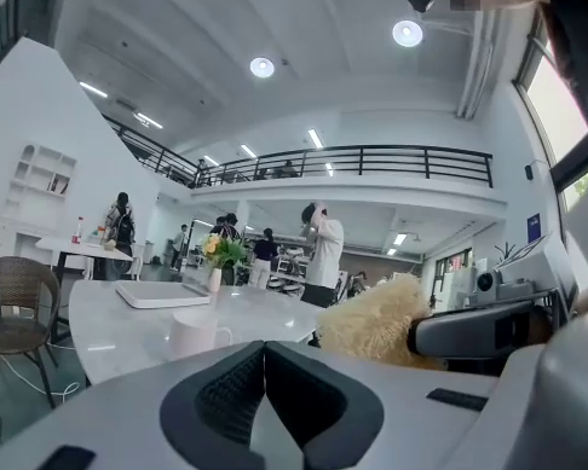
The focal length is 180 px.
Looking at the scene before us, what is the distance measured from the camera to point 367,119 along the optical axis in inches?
136.95

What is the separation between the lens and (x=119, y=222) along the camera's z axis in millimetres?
1838

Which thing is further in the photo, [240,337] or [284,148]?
[284,148]

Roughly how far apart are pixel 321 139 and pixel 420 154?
2.055 metres

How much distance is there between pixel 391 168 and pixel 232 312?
346.9 cm

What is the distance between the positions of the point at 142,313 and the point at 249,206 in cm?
404.0

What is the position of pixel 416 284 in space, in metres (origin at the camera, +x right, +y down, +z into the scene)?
(0.091, 0.034, 0.122)

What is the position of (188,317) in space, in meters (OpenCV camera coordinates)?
(-0.184, 0.145, 0.267)

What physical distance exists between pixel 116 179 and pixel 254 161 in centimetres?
324.3

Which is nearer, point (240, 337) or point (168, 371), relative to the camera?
point (168, 371)

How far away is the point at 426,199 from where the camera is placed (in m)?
2.612

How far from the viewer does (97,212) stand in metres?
1.934

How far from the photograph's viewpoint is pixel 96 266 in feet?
3.105

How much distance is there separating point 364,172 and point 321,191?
892mm

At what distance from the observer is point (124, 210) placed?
195.7cm

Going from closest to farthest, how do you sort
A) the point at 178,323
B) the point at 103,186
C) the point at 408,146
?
the point at 178,323 < the point at 103,186 < the point at 408,146

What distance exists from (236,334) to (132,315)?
29.1 centimetres

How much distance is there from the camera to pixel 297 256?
3620 mm

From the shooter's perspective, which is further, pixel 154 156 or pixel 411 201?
pixel 154 156

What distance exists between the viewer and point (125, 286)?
0.459 meters

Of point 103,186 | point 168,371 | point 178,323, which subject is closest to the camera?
point 168,371

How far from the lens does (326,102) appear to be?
3561mm

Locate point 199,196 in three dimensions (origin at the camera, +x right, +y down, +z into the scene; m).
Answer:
(-2.709, -1.178, 4.806)
